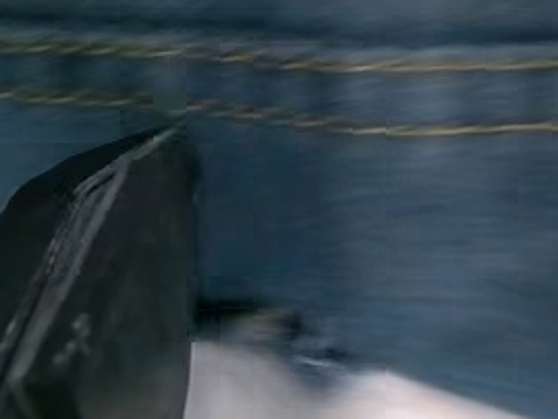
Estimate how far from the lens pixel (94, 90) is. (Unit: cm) 10.3
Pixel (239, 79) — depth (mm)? 97
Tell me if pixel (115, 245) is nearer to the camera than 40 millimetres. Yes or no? no
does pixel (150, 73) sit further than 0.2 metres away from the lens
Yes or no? no
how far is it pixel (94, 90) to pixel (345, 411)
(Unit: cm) 5.3
